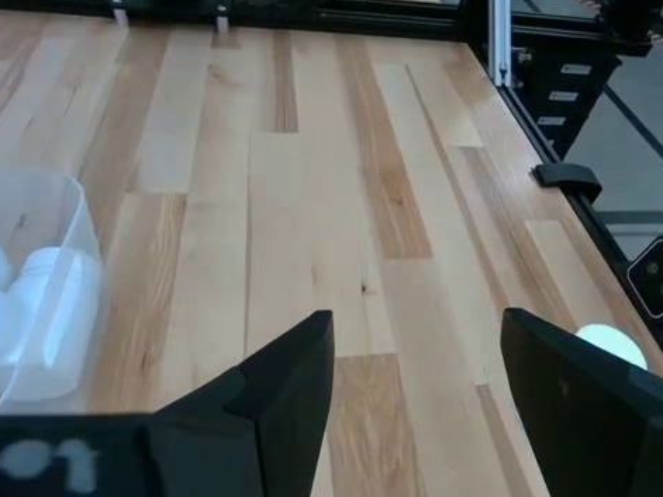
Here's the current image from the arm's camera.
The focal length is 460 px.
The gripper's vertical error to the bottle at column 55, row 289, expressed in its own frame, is 3 cm down.
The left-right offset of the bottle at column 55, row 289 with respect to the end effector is 16 cm left.
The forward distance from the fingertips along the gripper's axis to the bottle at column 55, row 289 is 9 cm.
